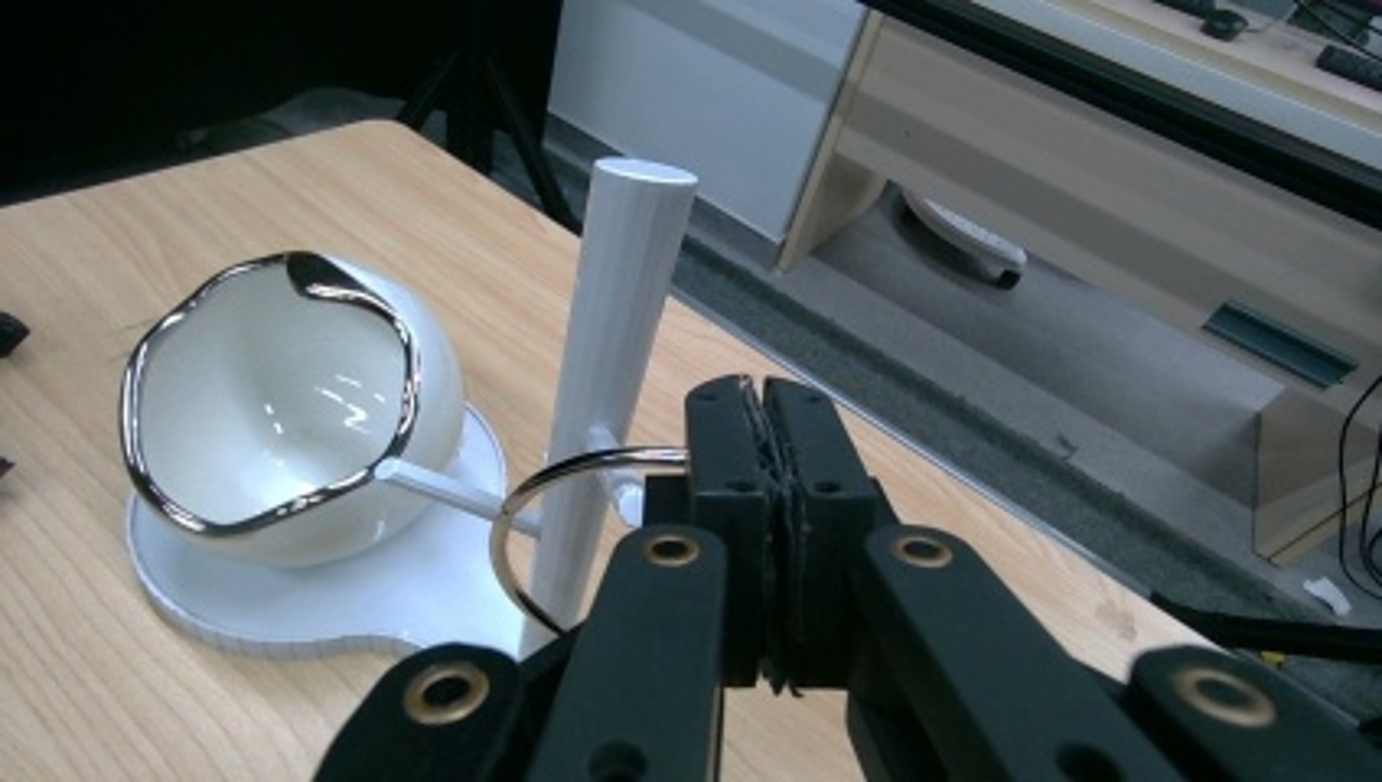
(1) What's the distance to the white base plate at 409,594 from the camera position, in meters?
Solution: 0.318 meters
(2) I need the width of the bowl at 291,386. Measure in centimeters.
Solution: 13.2 centimeters
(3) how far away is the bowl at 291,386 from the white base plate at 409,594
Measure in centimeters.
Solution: 11.7 centimeters
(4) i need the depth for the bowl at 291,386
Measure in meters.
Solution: 0.340 meters
